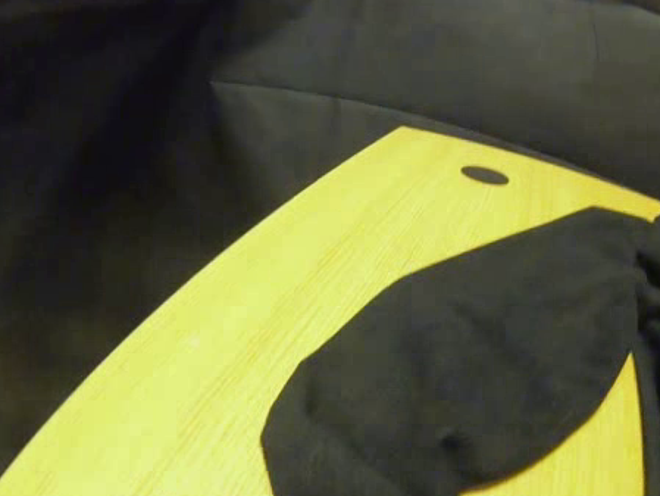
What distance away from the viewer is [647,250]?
0.951 ft

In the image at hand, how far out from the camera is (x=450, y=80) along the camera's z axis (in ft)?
2.375

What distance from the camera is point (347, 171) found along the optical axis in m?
0.442

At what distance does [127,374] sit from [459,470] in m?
0.162

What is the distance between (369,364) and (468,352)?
0.169 feet

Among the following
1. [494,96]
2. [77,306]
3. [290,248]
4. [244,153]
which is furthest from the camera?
[244,153]

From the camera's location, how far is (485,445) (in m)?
0.170

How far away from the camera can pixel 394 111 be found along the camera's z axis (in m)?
0.780

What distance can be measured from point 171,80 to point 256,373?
24.16 inches

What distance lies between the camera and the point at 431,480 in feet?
0.507

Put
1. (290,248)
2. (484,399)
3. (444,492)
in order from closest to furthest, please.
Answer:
(444,492)
(484,399)
(290,248)

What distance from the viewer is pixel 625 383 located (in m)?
0.203

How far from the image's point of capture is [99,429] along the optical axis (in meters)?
0.175

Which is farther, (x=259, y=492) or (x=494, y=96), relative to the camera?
(x=494, y=96)

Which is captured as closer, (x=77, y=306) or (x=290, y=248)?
(x=290, y=248)

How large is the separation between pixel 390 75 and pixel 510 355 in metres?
0.670

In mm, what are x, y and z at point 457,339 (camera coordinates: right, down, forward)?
(65, 53, 228)

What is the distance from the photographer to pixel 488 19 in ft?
2.157

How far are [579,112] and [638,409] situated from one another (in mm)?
634

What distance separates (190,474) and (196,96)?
725 mm

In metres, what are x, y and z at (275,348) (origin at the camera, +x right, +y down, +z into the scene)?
(-0.028, 0.055, 0.224)

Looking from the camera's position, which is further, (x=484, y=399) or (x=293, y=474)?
(x=484, y=399)

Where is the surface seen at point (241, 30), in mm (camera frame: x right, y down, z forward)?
(-184, -464, 771)
